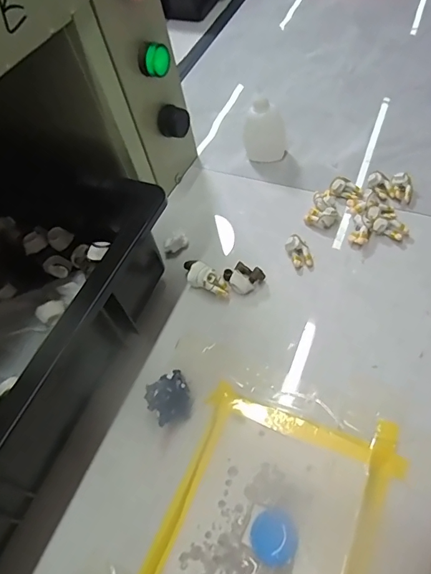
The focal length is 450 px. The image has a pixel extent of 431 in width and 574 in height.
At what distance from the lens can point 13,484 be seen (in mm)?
366

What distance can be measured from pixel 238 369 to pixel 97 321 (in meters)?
0.139

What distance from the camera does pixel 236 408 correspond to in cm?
35.0

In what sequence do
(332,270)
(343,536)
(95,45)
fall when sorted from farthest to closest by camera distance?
1. (332,270)
2. (95,45)
3. (343,536)

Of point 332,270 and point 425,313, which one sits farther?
point 332,270

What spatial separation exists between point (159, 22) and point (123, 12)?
49 mm

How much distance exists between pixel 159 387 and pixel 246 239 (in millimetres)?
168

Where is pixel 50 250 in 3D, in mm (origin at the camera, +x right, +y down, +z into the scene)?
(-153, -35, 433)

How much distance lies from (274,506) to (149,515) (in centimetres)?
8.7

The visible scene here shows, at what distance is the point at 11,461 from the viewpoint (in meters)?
0.370

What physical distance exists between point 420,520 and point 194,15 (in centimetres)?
75.6

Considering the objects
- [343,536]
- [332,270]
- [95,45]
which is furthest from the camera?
[332,270]

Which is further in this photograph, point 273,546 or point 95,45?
point 95,45

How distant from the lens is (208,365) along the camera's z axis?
0.375 m

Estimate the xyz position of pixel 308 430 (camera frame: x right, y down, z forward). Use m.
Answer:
(0.069, 0.105, 0.333)

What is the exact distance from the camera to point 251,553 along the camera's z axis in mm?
301

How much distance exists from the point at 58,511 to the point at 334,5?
0.762m

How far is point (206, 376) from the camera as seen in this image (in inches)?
14.58

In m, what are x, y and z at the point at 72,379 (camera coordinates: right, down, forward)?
(-0.122, 0.078, 0.409)

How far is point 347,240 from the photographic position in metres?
0.417

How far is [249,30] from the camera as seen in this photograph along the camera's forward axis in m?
0.620

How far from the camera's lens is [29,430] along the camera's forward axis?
1.260 ft

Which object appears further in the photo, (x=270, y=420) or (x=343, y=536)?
(x=270, y=420)
